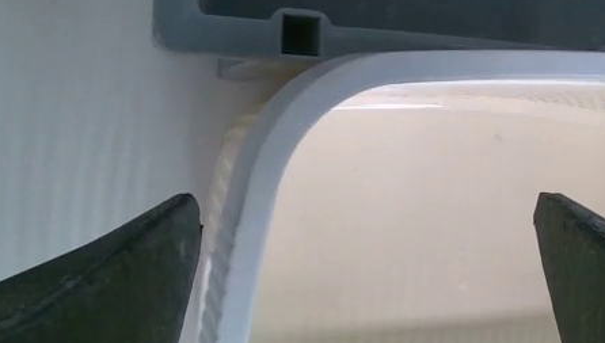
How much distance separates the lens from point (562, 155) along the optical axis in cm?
40.5

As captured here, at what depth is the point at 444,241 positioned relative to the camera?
38.9 cm

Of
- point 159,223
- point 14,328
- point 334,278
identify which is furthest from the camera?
point 334,278

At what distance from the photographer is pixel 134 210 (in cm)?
33.9

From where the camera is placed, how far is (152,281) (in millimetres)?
121

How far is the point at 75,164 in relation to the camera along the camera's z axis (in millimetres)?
328

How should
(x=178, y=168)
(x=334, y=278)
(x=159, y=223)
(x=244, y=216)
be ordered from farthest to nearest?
(x=334, y=278) → (x=178, y=168) → (x=244, y=216) → (x=159, y=223)

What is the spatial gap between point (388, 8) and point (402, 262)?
0.17m

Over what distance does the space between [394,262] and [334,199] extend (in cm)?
6.0

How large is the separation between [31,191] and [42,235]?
0.02 m

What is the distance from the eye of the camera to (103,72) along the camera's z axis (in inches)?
12.81

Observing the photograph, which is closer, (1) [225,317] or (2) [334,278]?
(1) [225,317]

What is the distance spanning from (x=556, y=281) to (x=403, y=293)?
264 mm

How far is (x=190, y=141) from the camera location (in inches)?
13.42

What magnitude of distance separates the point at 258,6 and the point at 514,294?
0.27 metres

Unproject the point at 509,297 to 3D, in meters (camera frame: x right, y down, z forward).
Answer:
(0.149, 0.091, 0.408)

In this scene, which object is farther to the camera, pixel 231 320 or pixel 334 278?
pixel 334 278

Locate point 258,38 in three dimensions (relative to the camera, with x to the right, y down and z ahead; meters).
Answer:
(-0.013, -0.042, 0.184)

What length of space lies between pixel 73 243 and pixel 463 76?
0.24m

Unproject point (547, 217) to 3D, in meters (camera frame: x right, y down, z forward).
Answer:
(0.059, 0.011, 0.134)

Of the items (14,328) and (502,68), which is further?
(502,68)

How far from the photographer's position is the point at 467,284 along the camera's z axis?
398 millimetres

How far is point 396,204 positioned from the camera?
14.83 inches
